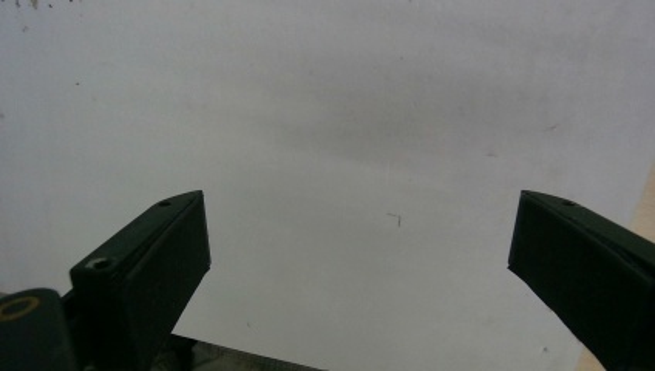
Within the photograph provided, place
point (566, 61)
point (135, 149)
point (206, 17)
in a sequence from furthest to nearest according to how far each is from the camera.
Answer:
point (135, 149), point (206, 17), point (566, 61)

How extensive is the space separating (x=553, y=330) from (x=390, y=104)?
0.140m

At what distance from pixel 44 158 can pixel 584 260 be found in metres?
0.258

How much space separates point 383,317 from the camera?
182mm

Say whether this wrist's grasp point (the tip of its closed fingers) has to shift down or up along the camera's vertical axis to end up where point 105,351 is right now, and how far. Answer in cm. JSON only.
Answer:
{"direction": "down", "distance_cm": 2.4}

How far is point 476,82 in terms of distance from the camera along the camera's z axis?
0.489ft

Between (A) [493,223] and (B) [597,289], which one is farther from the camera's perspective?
(A) [493,223]

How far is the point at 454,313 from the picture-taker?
17.5 centimetres

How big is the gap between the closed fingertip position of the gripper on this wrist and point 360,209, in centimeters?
6.0

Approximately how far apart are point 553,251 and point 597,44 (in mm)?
110

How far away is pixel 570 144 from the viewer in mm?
148

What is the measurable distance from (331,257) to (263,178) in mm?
55

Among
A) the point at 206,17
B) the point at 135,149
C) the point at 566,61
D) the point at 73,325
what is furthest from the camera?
the point at 135,149

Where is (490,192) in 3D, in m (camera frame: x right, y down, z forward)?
(0.077, 0.003, 0.159)

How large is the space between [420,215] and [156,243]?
12.7 cm

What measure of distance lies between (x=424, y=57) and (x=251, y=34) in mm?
82

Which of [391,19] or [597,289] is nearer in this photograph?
[597,289]

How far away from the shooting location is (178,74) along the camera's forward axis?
17.1 centimetres

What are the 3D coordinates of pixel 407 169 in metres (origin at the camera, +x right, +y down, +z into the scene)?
(0.039, -0.008, 0.163)

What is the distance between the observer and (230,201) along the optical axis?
0.598ft

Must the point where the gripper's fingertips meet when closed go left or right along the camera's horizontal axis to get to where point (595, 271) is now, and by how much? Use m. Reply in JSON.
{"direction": "right", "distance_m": 0.047}

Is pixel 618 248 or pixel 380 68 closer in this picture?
pixel 618 248

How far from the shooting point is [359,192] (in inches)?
6.66

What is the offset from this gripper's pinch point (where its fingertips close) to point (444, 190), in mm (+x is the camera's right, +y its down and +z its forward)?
(48, -4, 50)

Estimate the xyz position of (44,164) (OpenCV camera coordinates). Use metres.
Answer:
(-0.168, -0.012, 0.198)

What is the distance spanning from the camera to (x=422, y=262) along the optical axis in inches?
6.76

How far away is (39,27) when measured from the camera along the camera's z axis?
17.9cm
